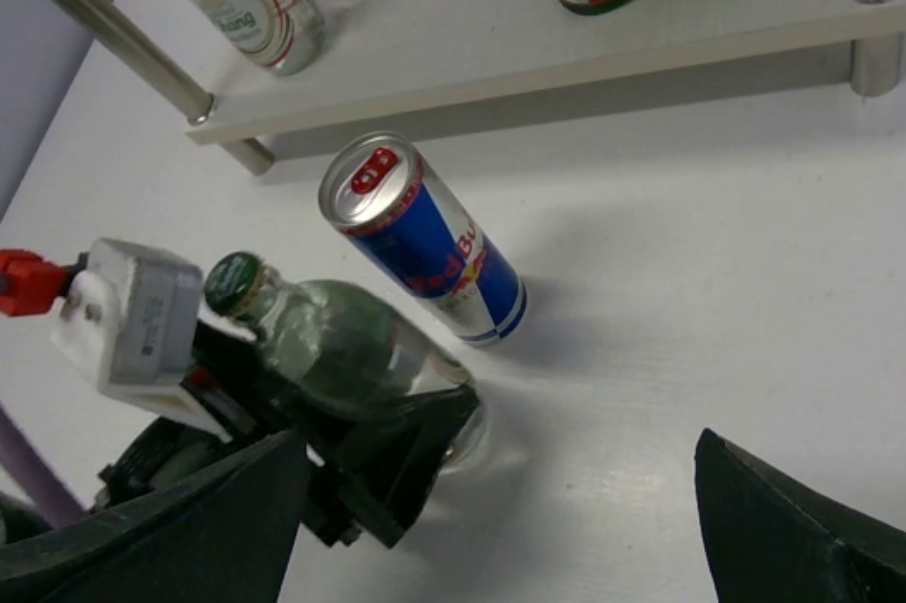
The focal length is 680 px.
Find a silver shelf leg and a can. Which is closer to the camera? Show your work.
Silver shelf leg: pixel (195, 97), depth ≈ 49.6 cm
Can: pixel (383, 198), depth ≈ 29.7 cm
Compare the depths: 29.7 < 49.6
Closer to the camera: can
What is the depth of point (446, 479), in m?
0.383
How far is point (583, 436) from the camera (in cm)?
36.1
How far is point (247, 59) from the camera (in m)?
0.515
